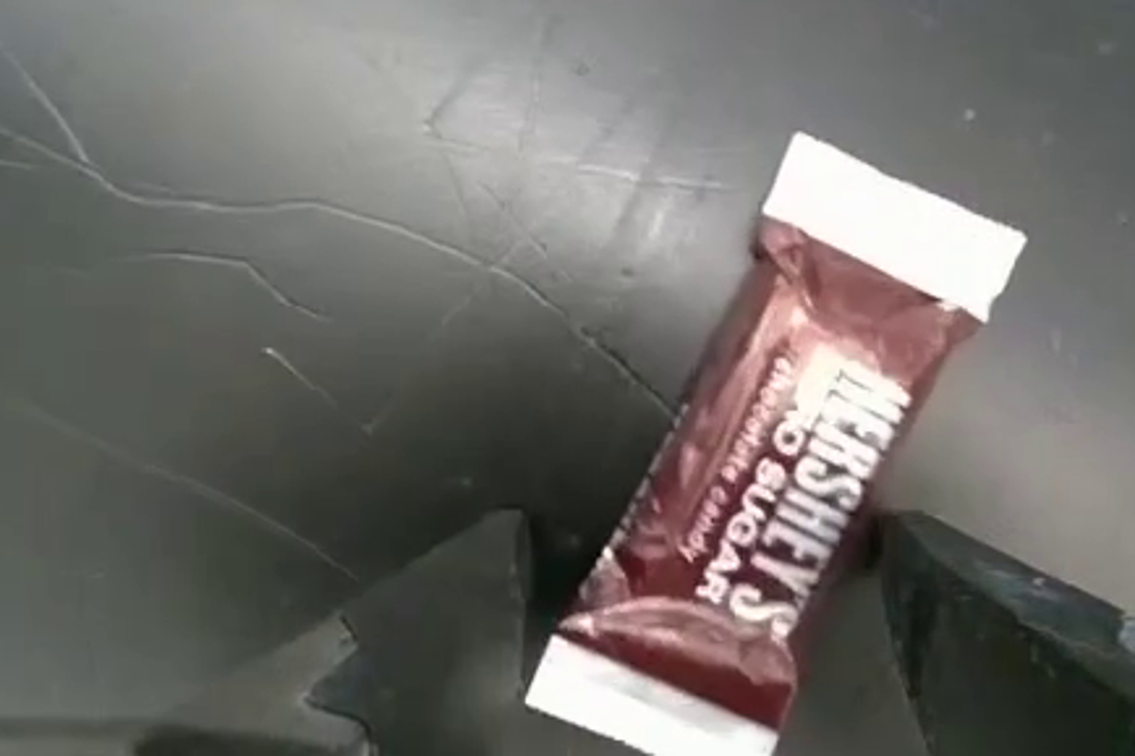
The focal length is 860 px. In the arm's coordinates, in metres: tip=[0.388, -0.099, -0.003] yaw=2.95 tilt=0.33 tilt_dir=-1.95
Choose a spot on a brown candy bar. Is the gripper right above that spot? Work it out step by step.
Brown candy bar: at (780, 519)
Where the gripper would land: (703, 547)
Error right in the picture: about 0.008 m
Error up in the picture: about 0.005 m
Picture right, in the arm's axes = (cos(yaw), sin(yaw)) = (cos(2.95), sin(2.95)) = (-0.982, 0.190)
Picture up, in the arm's axes = (-sin(yaw), cos(yaw)) = (-0.190, -0.982)
Move = error right * picture right + error up * picture up = 0.008 * (-0.982, 0.190) + 0.005 * (-0.190, -0.982) = (-0.009, -0.003) m
New position = tip + move = (0.388, -0.099) + (-0.009, -0.003) = (0.379, -0.102) m
Length of the move = sqrt((-0.009)^2 + (-0.003)^2) = 0.009 m
Lined up (within 0.02 m)? 0.009 < 0.02, so yes
